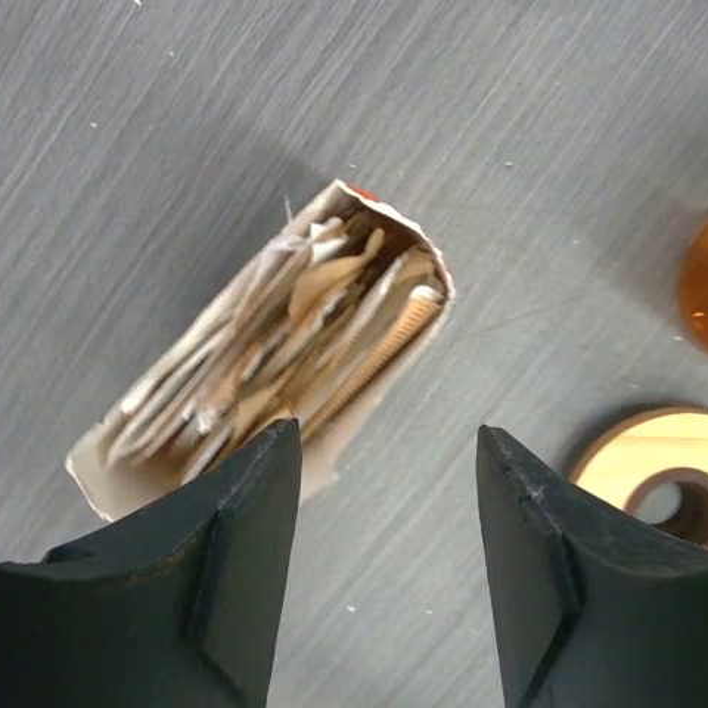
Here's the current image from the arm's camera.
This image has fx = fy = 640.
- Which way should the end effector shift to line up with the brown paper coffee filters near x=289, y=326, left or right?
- Relative to the gripper, the brown paper coffee filters near x=289, y=326 is on the left.
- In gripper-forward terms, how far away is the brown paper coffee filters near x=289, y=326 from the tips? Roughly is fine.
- Looking down the gripper's axis, the fingertips are behind the brown paper coffee filters near x=289, y=326 by 2in.
